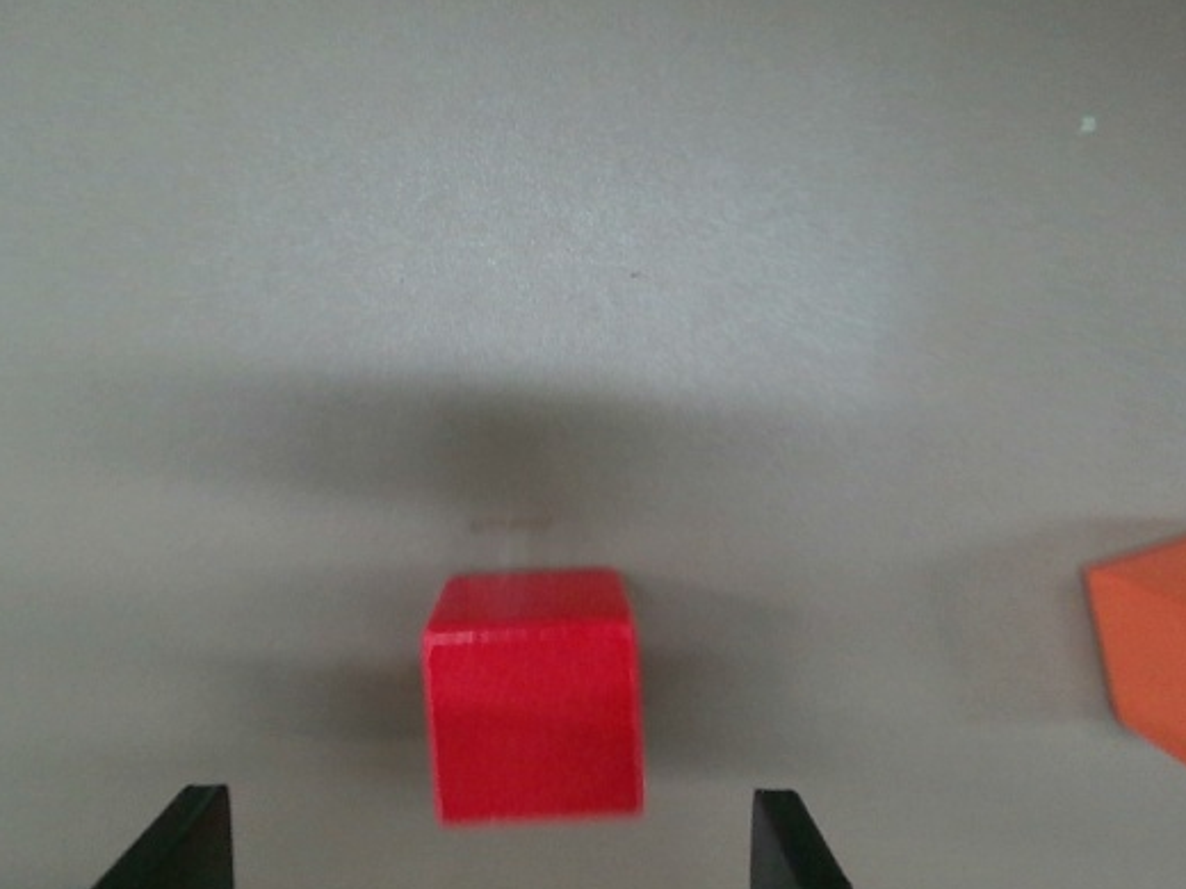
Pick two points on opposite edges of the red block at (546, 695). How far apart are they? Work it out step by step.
Real size ≈ 5.1 cm
Opposite edges: (425, 702), (639, 690)
Apparent size = √((639 − 425)² + (702 − 690)²) = 214 px
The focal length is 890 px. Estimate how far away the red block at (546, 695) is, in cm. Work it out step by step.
Distance from the camera = focal length × real size / apparent size = 890 × 5.1 / 214 = 21.2 cm
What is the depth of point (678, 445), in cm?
25.2
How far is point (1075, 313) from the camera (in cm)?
24.8
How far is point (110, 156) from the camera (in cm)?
23.8
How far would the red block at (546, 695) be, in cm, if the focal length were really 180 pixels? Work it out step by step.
Distance from the camera = focal length × real size / apparent size = 180 × 5.1 / 214 = 4.3 cm
